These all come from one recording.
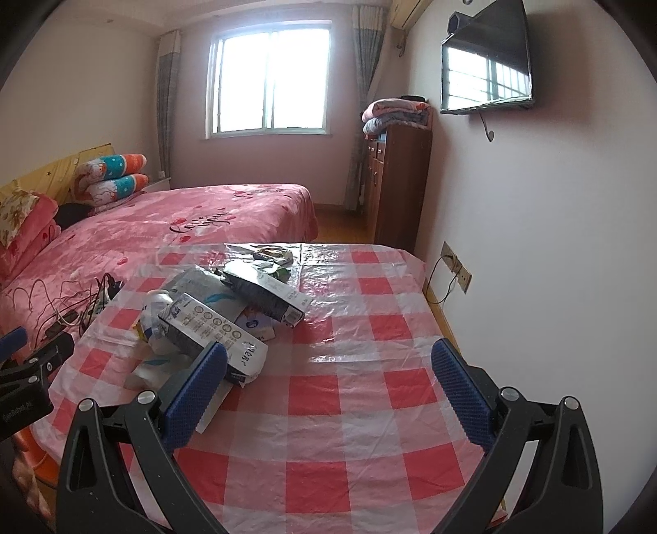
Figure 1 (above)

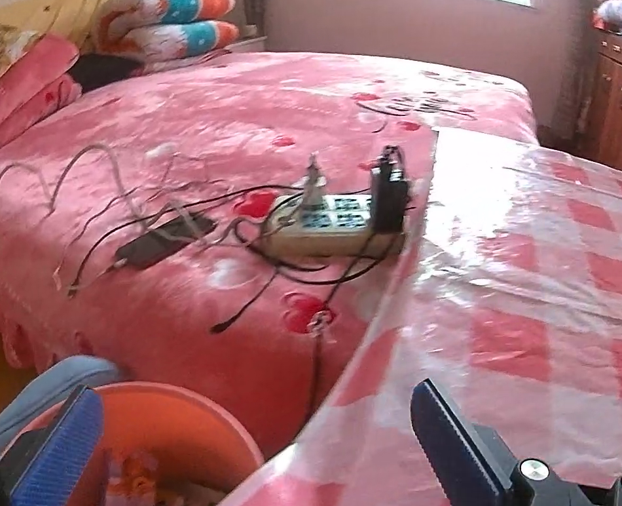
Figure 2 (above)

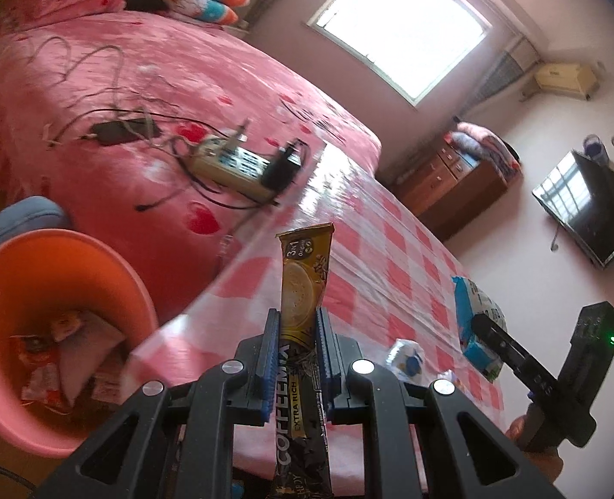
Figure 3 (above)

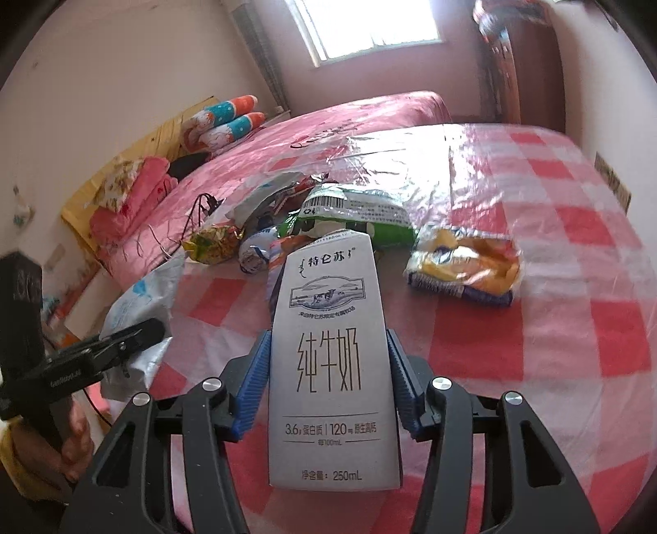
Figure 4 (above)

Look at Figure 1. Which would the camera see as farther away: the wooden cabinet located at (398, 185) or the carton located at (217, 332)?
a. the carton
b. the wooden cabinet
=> b
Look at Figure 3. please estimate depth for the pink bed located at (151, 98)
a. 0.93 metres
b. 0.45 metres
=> b
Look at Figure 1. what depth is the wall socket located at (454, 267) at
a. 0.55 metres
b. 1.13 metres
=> b
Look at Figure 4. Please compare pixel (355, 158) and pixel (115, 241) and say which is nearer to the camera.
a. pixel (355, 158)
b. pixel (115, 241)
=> a
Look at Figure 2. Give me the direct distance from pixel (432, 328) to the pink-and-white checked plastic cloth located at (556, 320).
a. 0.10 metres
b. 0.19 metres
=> a
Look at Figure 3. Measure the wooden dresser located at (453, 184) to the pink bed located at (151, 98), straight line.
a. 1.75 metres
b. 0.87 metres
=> a
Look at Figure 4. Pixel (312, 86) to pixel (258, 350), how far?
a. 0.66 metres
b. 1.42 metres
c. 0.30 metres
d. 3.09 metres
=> d
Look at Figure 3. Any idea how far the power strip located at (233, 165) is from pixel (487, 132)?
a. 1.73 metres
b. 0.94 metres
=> a
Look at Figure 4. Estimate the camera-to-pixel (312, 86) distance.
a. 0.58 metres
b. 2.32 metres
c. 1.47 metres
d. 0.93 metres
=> b
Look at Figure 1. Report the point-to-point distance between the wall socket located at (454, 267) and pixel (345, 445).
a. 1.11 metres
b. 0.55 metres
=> a
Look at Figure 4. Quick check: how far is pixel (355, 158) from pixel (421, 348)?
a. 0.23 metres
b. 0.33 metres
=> b
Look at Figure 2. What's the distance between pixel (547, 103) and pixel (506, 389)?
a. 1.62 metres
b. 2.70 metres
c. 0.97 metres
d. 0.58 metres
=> b
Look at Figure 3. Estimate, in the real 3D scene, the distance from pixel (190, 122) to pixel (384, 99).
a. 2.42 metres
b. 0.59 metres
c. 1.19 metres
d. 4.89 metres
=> a
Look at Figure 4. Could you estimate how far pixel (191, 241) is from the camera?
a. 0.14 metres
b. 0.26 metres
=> b
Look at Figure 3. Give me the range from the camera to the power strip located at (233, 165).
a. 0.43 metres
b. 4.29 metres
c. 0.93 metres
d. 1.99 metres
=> a
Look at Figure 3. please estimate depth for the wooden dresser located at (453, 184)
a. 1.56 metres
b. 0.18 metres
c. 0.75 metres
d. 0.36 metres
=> a
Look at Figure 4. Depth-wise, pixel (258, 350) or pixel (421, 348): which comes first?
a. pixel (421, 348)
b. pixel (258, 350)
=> b
